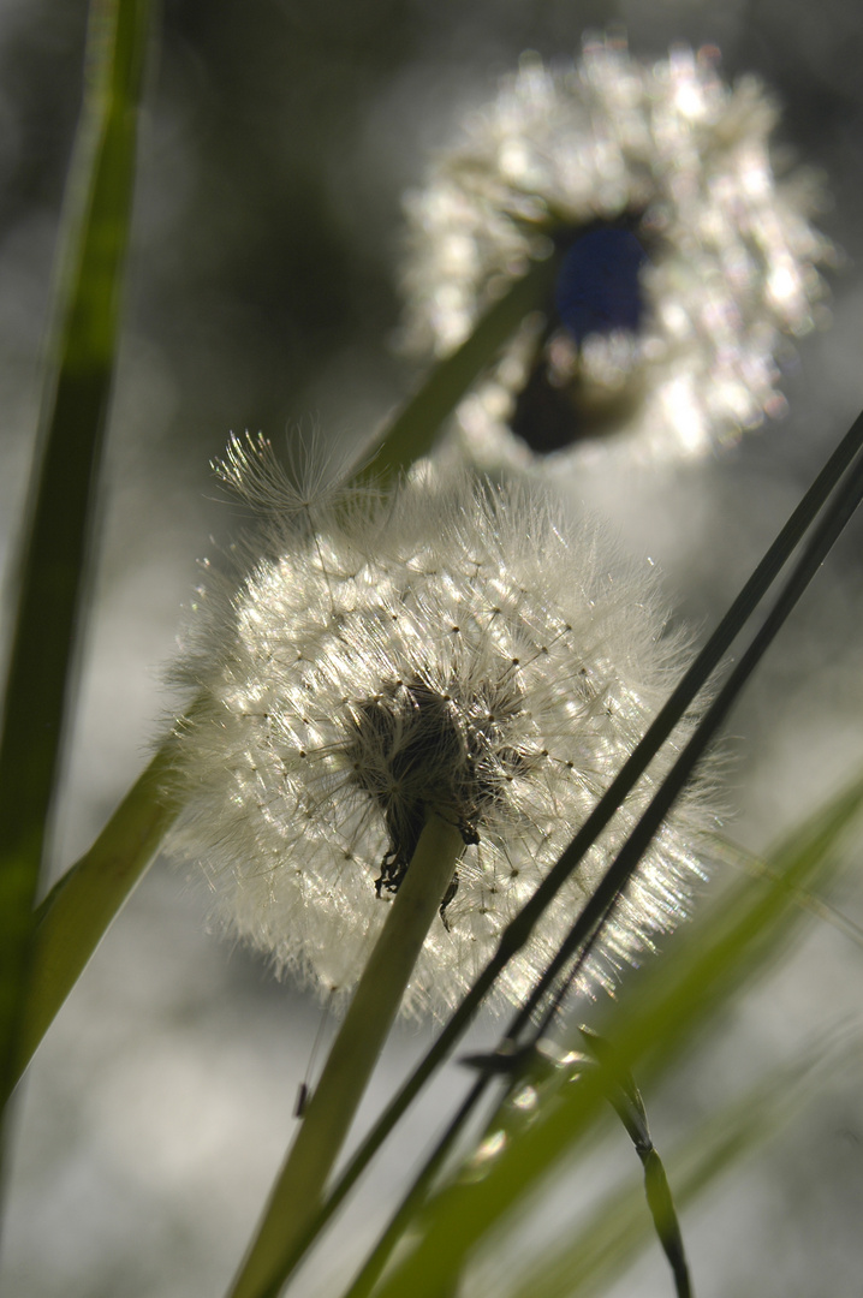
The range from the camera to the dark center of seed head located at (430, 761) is 11.7 centimeters.
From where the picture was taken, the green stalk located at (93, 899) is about 10.4 centimeters away.
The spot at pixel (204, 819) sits 12.0 centimeters from the camera.
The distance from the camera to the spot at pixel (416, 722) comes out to 12.0 centimeters.
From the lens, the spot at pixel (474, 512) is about 12.2 centimeters away.
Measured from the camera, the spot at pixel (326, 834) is 12.4 centimeters away.
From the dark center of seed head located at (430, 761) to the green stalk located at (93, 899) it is 3.0 centimeters.
